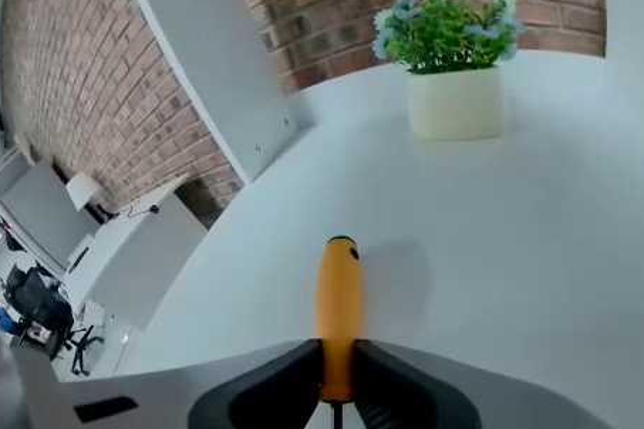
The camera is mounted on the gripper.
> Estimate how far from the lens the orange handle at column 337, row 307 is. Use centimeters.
Somewhere near 11.4 cm.
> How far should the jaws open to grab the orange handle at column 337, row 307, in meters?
Best guess: 0.027 m.
